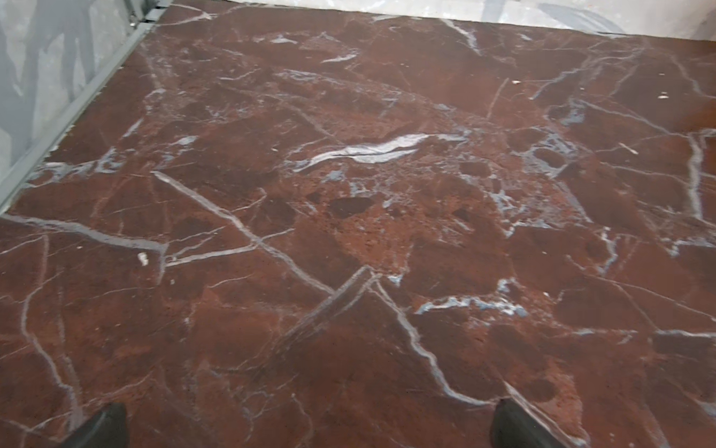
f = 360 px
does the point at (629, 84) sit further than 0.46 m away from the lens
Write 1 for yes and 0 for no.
0

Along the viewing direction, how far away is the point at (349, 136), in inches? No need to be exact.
10 in

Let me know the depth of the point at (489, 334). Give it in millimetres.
186 mm

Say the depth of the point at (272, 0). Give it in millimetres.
391 mm

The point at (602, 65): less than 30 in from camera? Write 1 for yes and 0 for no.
1

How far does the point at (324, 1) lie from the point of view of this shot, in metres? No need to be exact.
0.39 m

